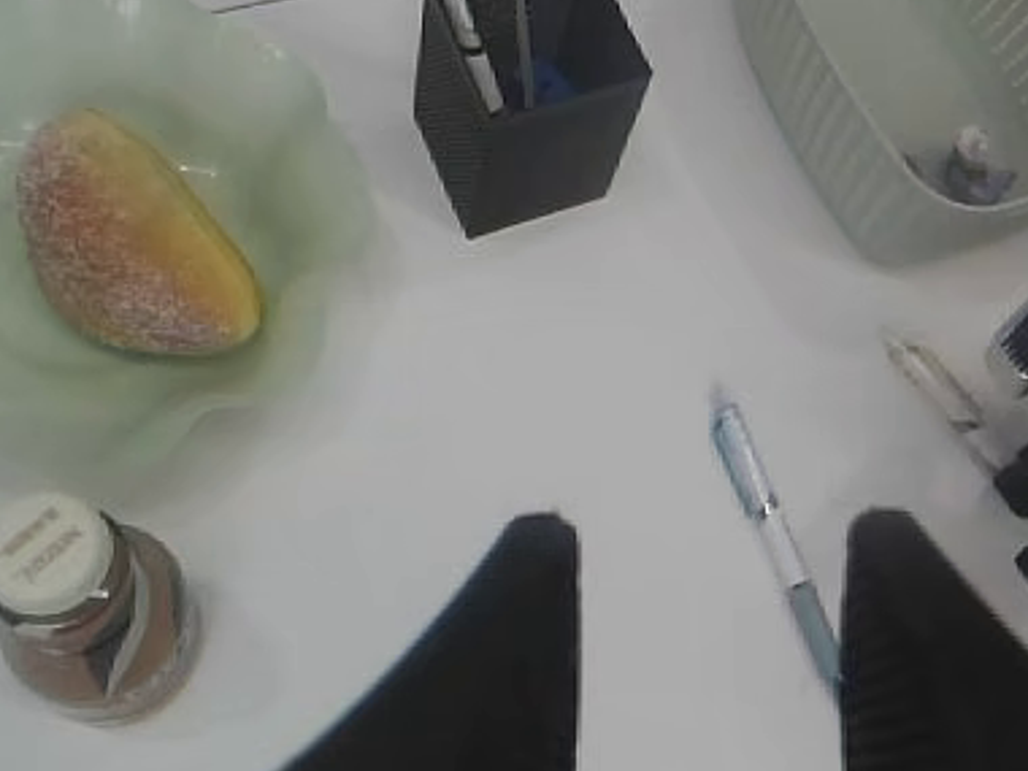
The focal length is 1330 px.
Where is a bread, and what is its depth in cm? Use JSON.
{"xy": [131, 255], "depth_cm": 51.0}
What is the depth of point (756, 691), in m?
0.560
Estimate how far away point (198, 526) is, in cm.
53.7
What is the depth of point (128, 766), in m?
0.495
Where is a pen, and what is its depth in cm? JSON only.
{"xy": [731, 439], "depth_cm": 59.9}
